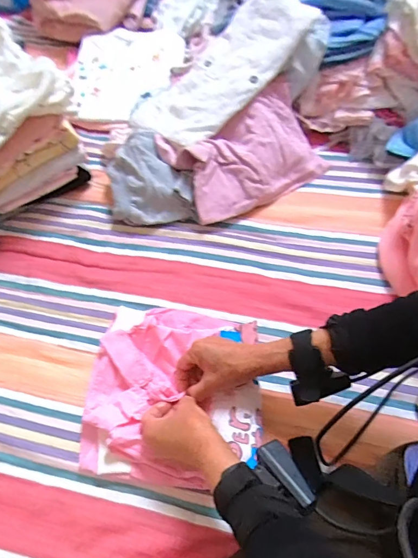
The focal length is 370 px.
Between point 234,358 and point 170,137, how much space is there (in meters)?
0.43

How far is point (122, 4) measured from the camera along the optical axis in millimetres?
889

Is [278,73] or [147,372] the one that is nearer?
[147,372]

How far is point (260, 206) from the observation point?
668 millimetres

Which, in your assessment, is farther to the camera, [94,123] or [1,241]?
[94,123]

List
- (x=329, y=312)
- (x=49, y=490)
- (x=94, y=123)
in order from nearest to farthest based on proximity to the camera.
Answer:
(x=49, y=490), (x=329, y=312), (x=94, y=123)

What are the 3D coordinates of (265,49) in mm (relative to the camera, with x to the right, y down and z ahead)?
(92, -391, 698)

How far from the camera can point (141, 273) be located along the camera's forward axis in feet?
1.99

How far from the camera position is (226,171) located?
0.66m

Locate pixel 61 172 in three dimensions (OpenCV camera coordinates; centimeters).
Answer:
(-26.0, -18.2, 63.8)

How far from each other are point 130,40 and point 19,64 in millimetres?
366

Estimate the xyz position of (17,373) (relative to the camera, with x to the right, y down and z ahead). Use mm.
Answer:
(-280, 139, 498)

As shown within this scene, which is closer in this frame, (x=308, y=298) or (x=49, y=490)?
(x=49, y=490)

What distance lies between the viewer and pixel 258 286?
1.968ft

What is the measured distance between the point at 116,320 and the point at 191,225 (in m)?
0.22

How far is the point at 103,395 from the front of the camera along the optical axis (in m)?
0.49

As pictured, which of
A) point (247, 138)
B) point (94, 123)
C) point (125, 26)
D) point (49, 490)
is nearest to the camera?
point (49, 490)

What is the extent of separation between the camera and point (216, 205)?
646 millimetres

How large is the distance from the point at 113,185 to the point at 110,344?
30.5 centimetres

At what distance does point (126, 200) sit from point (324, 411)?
451mm

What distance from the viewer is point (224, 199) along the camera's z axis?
2.135 ft

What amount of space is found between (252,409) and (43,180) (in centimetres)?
50.8

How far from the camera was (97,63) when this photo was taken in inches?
32.48
